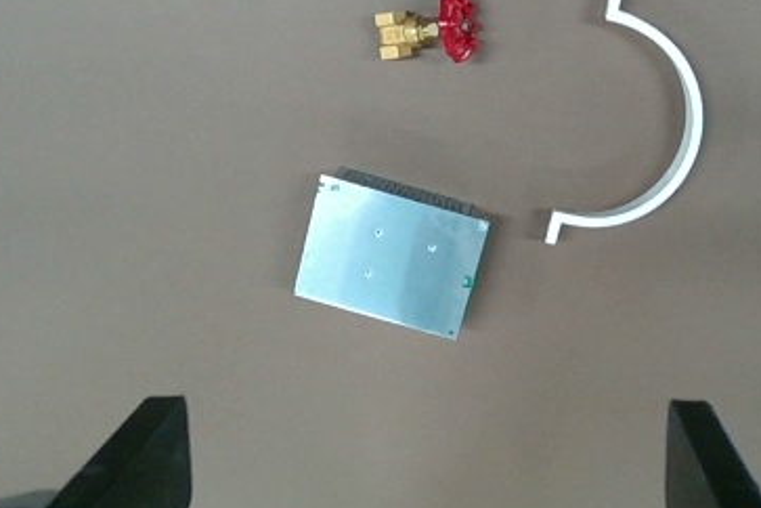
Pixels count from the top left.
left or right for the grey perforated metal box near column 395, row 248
Left.
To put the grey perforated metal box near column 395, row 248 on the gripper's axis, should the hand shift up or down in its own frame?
Down.
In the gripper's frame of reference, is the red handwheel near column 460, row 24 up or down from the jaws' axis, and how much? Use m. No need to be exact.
0.10 meters up.
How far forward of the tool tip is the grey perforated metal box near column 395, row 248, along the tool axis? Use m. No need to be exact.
0.44 meters.
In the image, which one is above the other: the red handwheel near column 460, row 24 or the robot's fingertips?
The red handwheel near column 460, row 24.
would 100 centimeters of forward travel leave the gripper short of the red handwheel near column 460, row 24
No.
